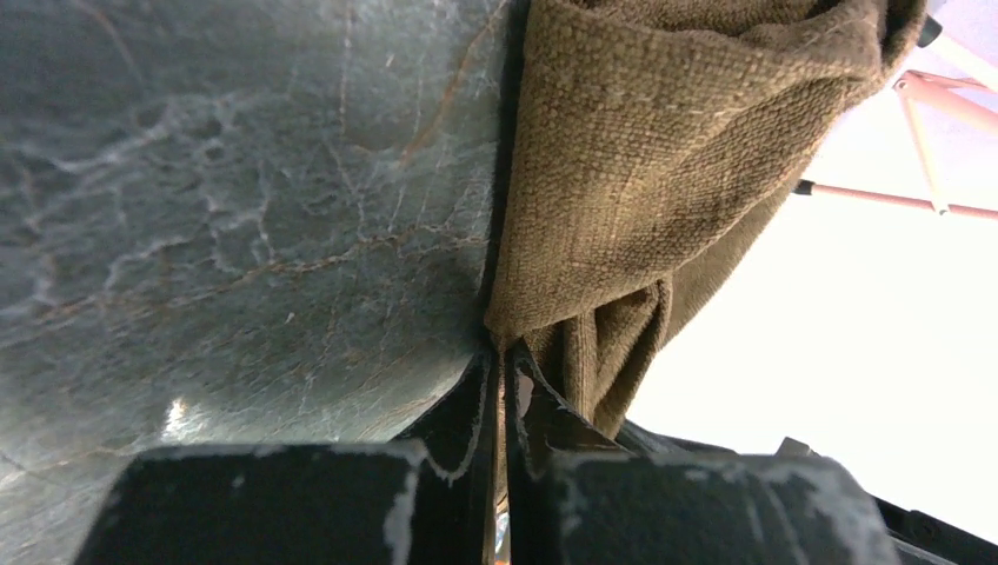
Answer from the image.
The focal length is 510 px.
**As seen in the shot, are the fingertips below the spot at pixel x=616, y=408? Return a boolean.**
False

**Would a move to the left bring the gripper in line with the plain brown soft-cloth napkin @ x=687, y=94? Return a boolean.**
False

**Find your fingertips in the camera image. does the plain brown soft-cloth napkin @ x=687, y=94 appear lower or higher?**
Higher

